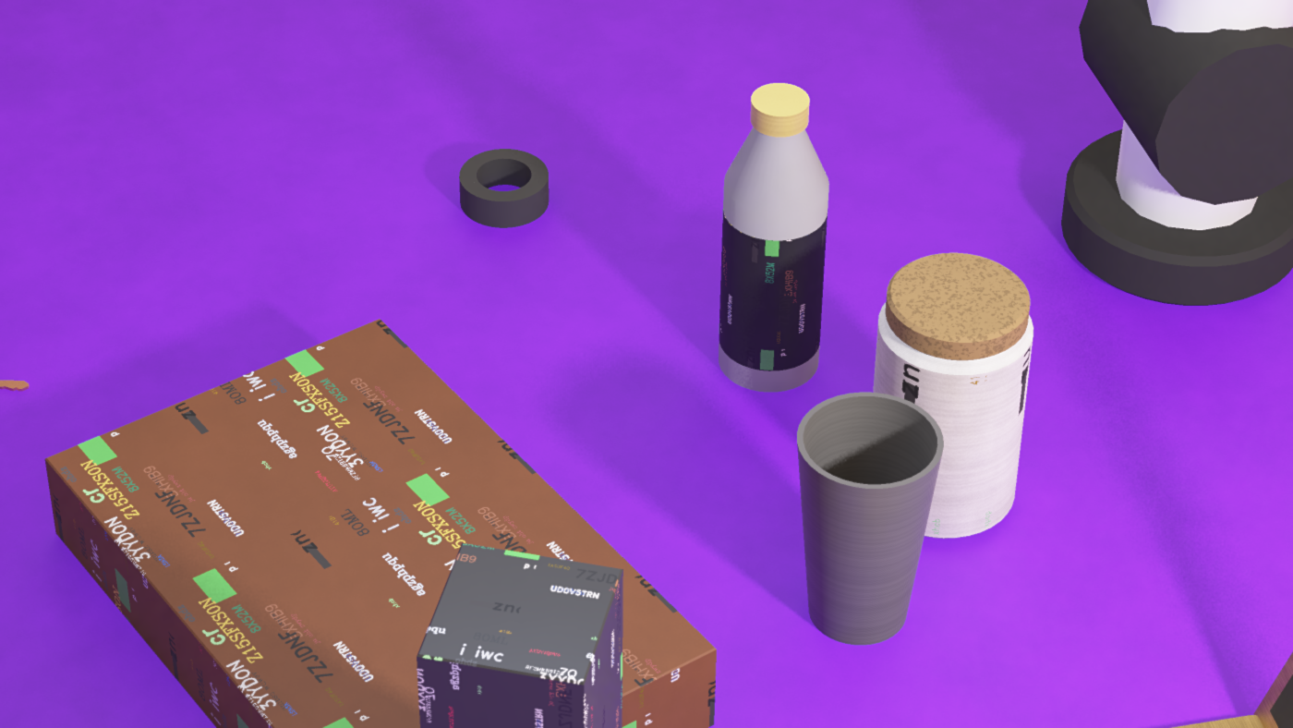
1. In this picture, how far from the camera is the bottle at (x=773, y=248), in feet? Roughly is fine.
5
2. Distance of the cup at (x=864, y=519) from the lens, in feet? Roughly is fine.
5
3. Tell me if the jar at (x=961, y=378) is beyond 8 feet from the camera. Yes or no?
No
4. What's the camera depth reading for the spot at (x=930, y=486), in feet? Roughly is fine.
5
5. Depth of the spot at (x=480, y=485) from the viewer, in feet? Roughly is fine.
5
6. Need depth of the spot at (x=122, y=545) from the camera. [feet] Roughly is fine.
5
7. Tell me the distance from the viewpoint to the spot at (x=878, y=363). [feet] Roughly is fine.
5
